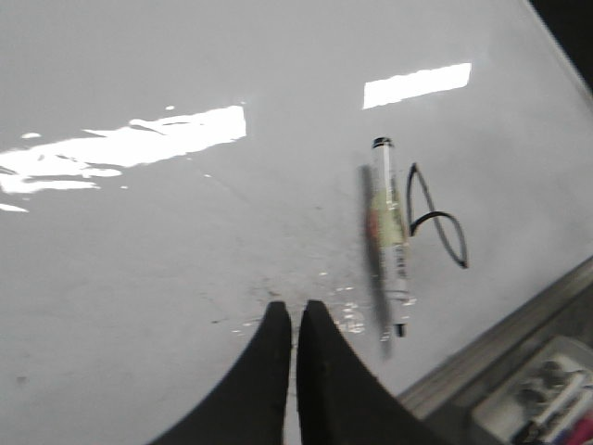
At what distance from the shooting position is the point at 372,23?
0.388 m

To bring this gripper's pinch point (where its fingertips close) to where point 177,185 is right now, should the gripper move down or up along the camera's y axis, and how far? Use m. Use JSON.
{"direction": "up", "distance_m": 0.043}

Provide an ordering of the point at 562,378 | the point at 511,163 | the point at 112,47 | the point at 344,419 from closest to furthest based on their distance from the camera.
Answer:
the point at 344,419 < the point at 112,47 < the point at 511,163 < the point at 562,378

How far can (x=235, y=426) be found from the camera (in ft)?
0.210

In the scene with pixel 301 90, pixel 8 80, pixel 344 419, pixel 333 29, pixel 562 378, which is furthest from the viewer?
pixel 562 378

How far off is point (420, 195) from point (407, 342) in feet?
0.382

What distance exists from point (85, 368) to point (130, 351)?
1.9 cm

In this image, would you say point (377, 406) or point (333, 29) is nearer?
point (377, 406)

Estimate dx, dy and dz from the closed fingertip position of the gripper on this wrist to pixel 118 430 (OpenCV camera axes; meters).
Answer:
(-0.074, 0.062, 0.077)

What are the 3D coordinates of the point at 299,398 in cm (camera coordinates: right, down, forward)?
(0.1, 4.4, 10.4)

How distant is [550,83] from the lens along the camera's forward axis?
528 mm

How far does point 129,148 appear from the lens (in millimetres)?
239

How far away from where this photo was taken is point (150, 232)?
0.230 metres

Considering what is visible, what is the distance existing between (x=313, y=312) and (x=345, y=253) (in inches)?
7.22

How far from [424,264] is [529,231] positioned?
0.454 ft

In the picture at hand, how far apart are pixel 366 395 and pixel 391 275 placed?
0.673 ft

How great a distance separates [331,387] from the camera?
7.6 centimetres

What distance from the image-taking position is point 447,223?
1.152 feet

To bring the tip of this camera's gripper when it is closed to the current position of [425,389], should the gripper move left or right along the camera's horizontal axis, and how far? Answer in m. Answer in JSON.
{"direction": "right", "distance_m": 0.075}

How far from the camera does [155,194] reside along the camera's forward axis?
23.7 cm

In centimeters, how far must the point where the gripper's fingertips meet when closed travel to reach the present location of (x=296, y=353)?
10.6

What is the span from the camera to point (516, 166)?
429mm

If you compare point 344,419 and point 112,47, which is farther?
point 112,47

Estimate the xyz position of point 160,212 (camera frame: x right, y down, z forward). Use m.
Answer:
(-0.070, 0.005, 0.236)

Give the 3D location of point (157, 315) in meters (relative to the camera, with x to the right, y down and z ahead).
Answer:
(-0.066, 0.053, 0.217)

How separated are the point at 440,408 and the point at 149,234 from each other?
0.188m

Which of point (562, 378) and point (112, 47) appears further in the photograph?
point (562, 378)
